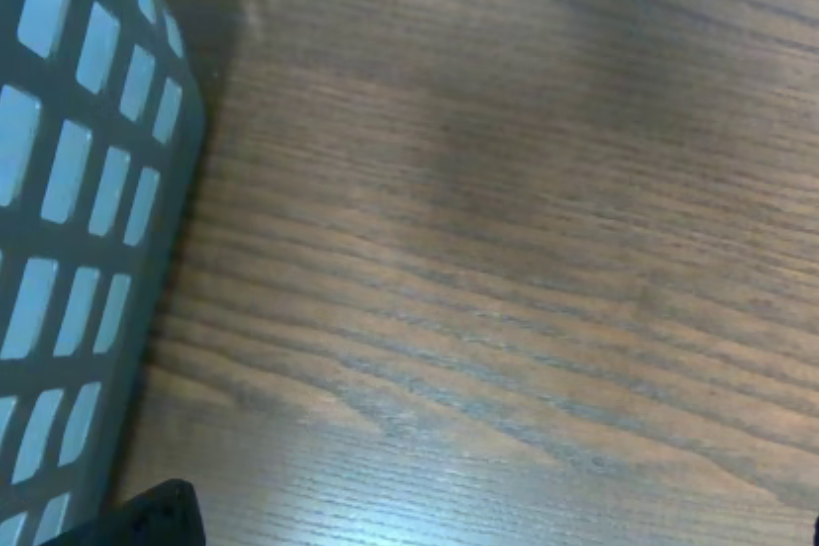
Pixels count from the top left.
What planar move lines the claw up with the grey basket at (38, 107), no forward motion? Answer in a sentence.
You'd go 0.110 metres to the left and 0.045 metres up.
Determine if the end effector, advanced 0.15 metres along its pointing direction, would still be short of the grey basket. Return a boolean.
False
